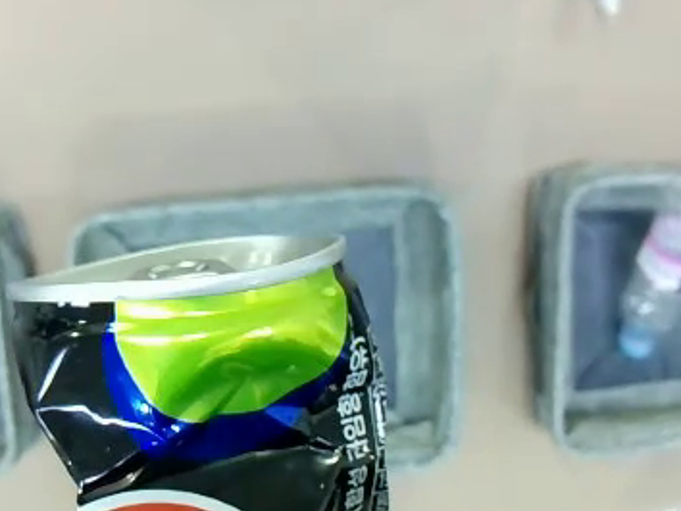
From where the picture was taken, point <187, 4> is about 21.7 inches away.
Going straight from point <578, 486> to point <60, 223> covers 20.9 inches.
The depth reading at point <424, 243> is 22.6 inches.
